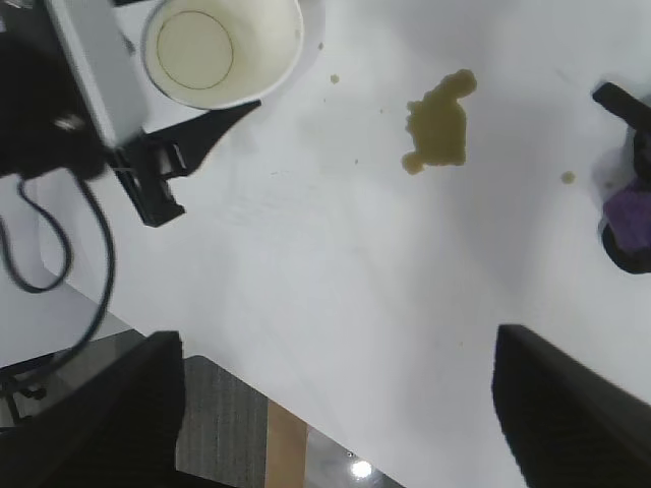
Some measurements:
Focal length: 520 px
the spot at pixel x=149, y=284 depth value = 23.0 in
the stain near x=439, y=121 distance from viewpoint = 13.4 in
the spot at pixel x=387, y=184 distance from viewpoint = 14.7 in
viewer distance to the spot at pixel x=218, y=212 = 19.5 in
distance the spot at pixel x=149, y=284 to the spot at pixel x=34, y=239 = 14.1 in
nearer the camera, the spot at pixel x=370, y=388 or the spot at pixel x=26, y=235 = the spot at pixel x=370, y=388
